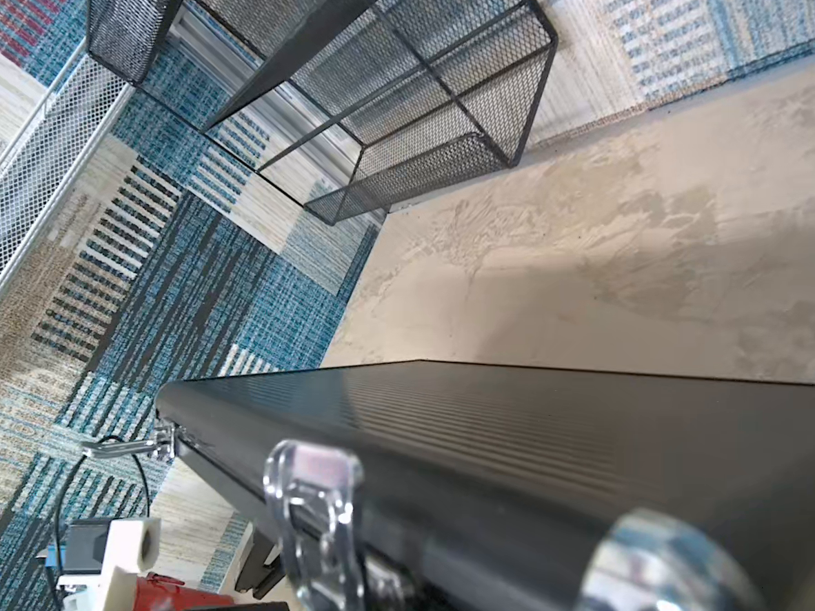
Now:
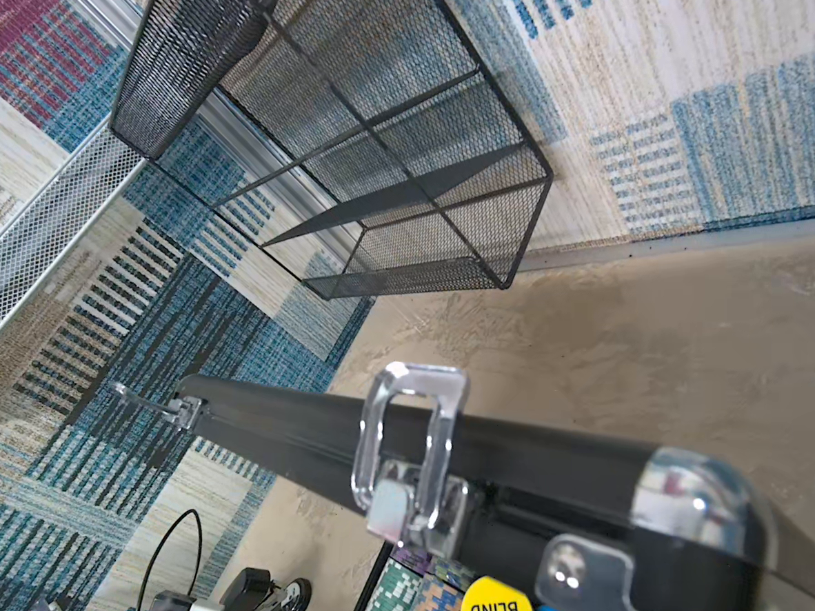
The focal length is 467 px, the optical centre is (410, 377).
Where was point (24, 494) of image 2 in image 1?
[56, 442]
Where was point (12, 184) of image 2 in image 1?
[0, 128]
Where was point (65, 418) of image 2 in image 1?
[85, 365]
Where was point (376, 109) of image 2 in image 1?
out of view
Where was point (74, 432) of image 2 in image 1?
[96, 379]
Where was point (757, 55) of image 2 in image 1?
out of view
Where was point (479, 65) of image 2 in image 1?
out of view
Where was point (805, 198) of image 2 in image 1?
out of view
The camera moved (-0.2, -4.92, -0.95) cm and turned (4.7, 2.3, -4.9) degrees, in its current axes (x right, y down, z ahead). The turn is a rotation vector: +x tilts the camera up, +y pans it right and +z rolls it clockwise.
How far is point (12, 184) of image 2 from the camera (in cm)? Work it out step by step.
Match in image 1: (0, 128)
Lens distortion: small, but non-square pixels can throw off triangulation
Estimated depth ≈ 51.9 cm
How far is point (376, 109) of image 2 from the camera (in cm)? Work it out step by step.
Match in image 1: out of view, so can't triangulate
Estimated depth ≈ 48.5 cm
